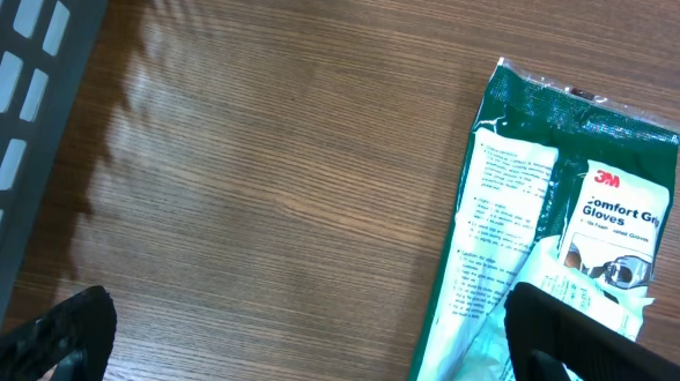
Q1. Which half of the photo could you skip when looking for the green glove package, left or right? Return JSON.
A1. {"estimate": "left"}

Q2. Cropping away the half of the image with the part of the grey plastic basket at (21, 10), which half would be kept, left or right? Return JSON.
A2. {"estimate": "right"}

